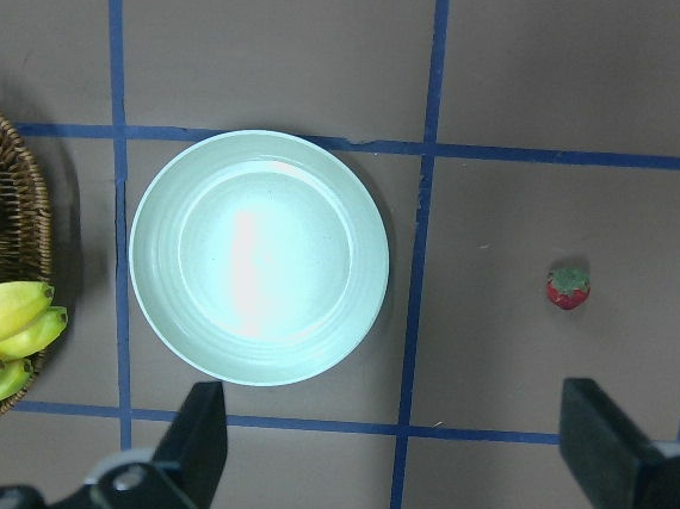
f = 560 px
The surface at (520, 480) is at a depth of 482 mm.
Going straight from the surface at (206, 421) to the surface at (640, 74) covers 416 mm.
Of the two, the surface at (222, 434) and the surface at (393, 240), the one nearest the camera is the surface at (222, 434).
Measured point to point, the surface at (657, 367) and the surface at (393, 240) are 246 mm apart.
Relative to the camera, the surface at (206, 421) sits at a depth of 126 mm.
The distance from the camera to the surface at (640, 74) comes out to 409 mm.
